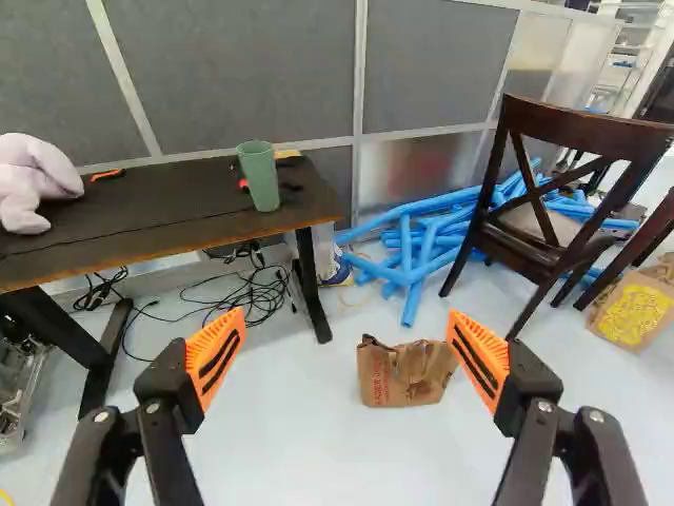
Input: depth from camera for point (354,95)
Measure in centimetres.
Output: approx. 110.4 centimetres
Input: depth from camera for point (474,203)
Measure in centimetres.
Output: approx. 174.3 centimetres
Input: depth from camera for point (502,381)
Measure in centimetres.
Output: approx. 11.7 centimetres
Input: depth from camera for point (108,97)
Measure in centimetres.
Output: approx. 80.5 centimetres
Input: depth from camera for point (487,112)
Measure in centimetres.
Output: approx. 143.5 centimetres
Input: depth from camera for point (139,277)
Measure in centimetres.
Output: approx. 125.9 centimetres
